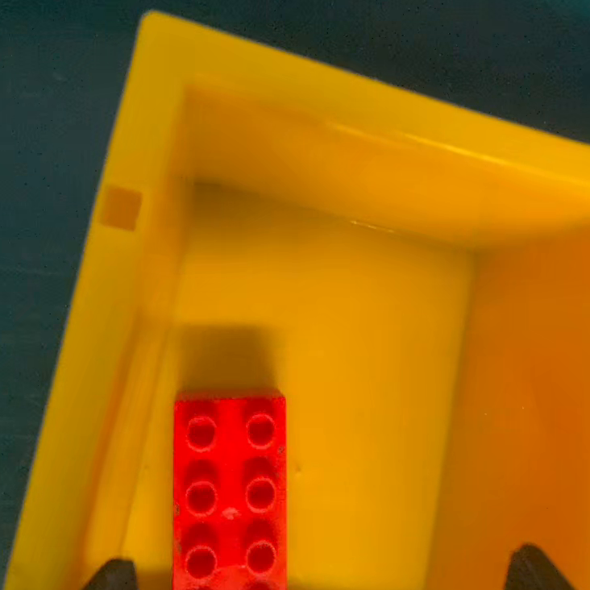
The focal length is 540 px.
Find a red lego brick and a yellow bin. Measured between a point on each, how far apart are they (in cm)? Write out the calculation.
Red lego brick: at (230, 434), depth: about 14.7 cm
Yellow bin: at (369, 249), depth: about 18.0 cm
Offset in the image plane: about 6.2 cm
Depth offset = 18.0 - 14.7 = 3.3 cm
Straight-line distance = sqrt(offset in the image plane^2 + depth offset^2) = sqrt(6.2^2 + 3.3^2) = 7.0 cm
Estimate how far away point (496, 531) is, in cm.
14.4
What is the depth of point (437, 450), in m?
0.18
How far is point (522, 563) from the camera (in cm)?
8.7
